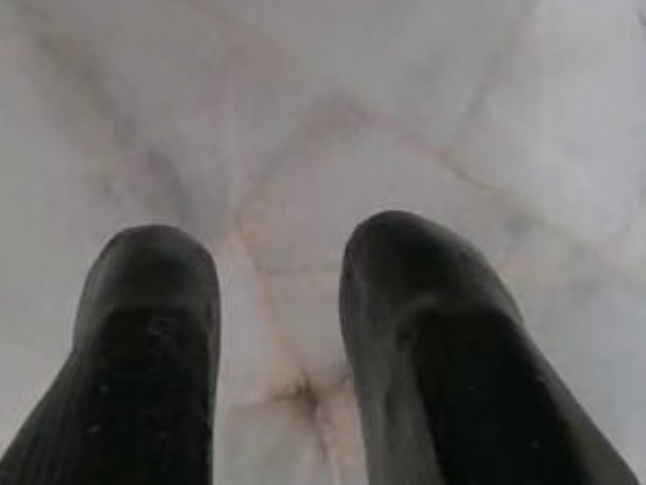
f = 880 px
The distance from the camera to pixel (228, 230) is 0.696 meters.
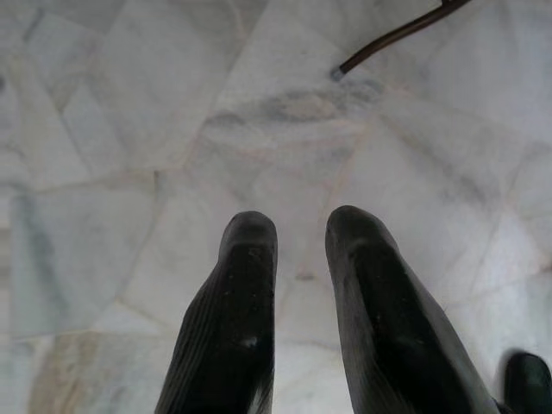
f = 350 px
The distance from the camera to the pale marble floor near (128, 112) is 0.821 meters.
